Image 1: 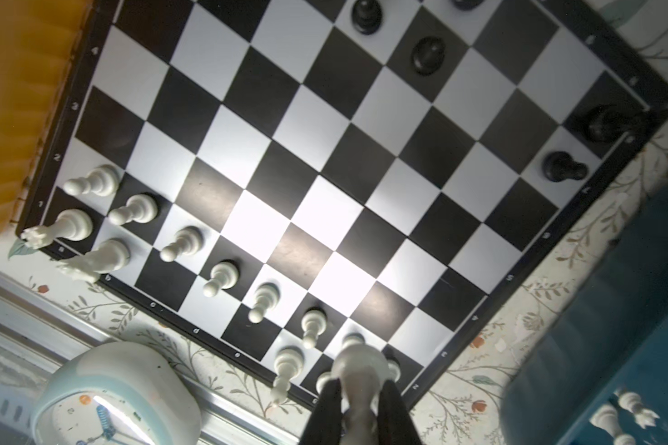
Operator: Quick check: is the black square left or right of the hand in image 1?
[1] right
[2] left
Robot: [1] right
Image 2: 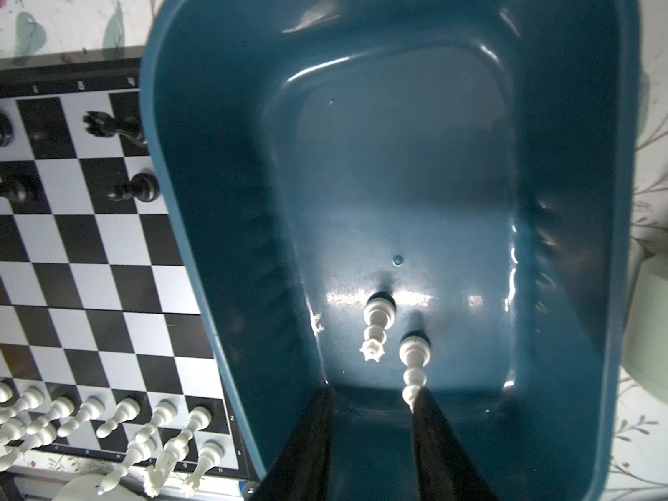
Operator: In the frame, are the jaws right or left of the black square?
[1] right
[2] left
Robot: [1] right
